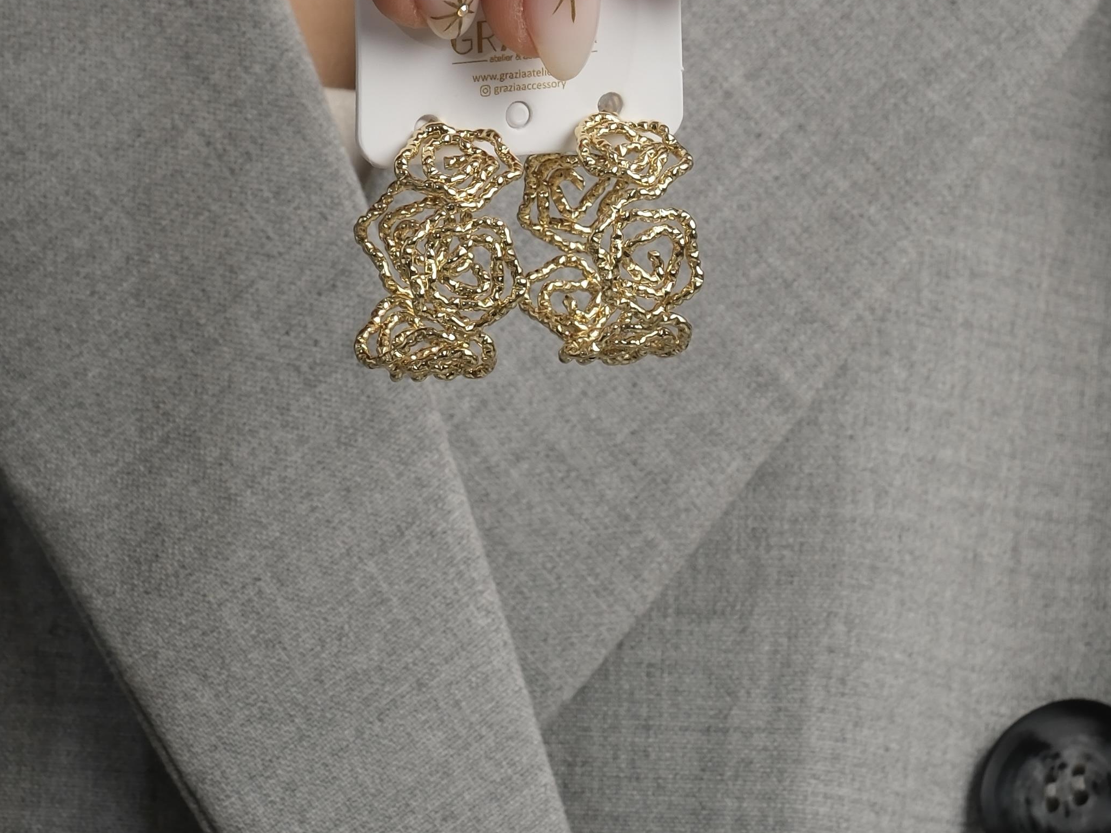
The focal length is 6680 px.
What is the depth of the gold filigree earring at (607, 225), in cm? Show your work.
Edge pixels: (606, 112), (606, 364)
True span: about 3.3 cm
Span in the image = 364 - 112 = 252 px
Distance from the camera = focal length * true span / span in the image = 6680 * 3.3 / 252 = 87.5 cm
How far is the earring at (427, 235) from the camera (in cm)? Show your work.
Edge pixels: (439, 122), (437, 379)
True span: about 3.3 cm
Span in the image = sqrt((439 - 437)^2 + (379 - 122)^2) = 257 px
Distance from the camera = focal length * true span / span in the image = 6680 * 3.3 / 257 = 85.8 cm
